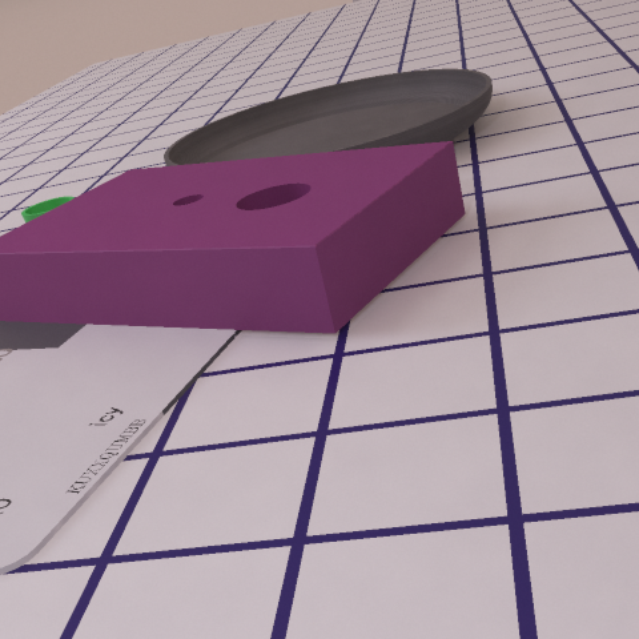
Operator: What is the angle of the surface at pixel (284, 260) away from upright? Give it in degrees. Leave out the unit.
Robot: 0
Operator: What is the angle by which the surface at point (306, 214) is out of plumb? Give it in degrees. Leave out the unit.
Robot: 90
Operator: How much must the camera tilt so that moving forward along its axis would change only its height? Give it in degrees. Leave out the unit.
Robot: 68
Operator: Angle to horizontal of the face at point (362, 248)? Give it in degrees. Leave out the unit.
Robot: 90
